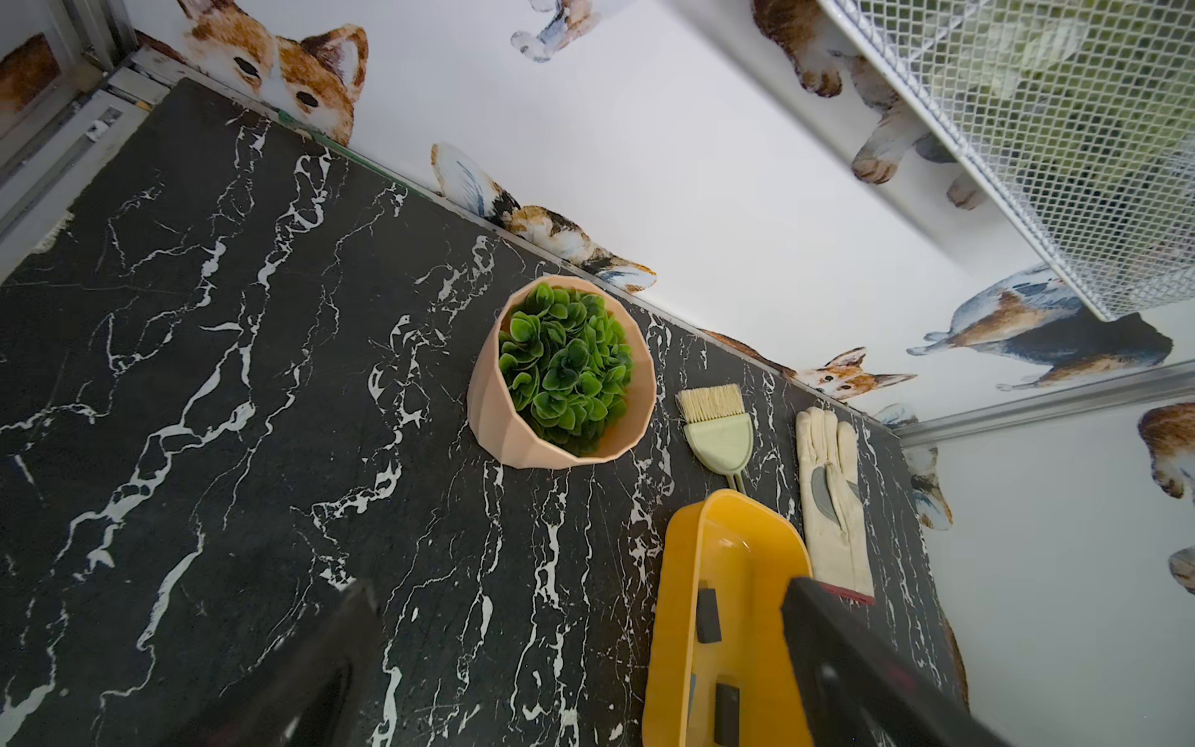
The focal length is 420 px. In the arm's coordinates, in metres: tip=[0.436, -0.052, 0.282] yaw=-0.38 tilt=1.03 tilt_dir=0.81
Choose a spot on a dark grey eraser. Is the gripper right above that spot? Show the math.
Dark grey eraser: pixel (707, 620)
Spot straight below the gripper: (389, 587)
Error right in the picture: about 0.296 m
Error up in the picture: about -0.030 m
Picture right, in the arm's axes = (cos(yaw), sin(yaw)) = (cos(-0.38), sin(-0.38)) = (0.929, -0.371)
Picture up, in the arm's axes = (-sin(yaw), cos(yaw)) = (0.371, 0.929)
Move = error right * picture right + error up * picture up = 0.296 * (0.929, -0.371) + (-0.030) * (0.371, 0.929) = (0.264, -0.138) m
New position = tip + move = (0.436, -0.052) + (0.264, -0.138) = (0.700, -0.190) m
Distance to move = sqrt(0.264^2 + (-0.138)^2) = 0.298 m
Lined up (within 0.02 m)? 0.298 >= 0.02, so no
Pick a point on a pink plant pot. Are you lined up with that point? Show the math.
Pink plant pot: pixel (504, 434)
Spot straight below the gripper: (389, 587)
Error right in the picture: about 0.045 m
Error up in the picture: about 0.091 m
Picture right, in the arm's axes = (cos(yaw), sin(yaw)) = (cos(-0.38), sin(-0.38)) = (0.929, -0.371)
Picture up, in the arm's axes = (-sin(yaw), cos(yaw)) = (0.371, 0.929)
Move = error right * picture right + error up * picture up = 0.045 * (0.929, -0.371) + 0.091 * (0.371, 0.929) = (0.076, 0.068) m
New position = tip + move = (0.436, -0.052) + (0.076, 0.068) = (0.512, 0.016) m
Distance to move = sqrt(0.076^2 + 0.068^2) = 0.102 m
Lined up (within 0.02 m)? 0.102 >= 0.02, so no
